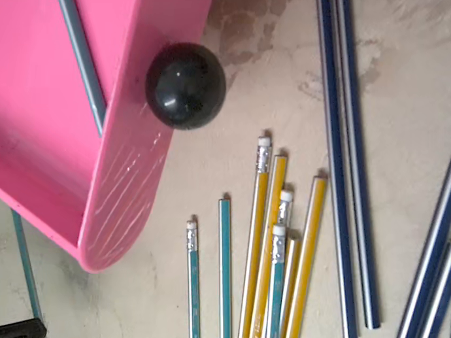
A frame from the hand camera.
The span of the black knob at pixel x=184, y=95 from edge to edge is 3.0cm.
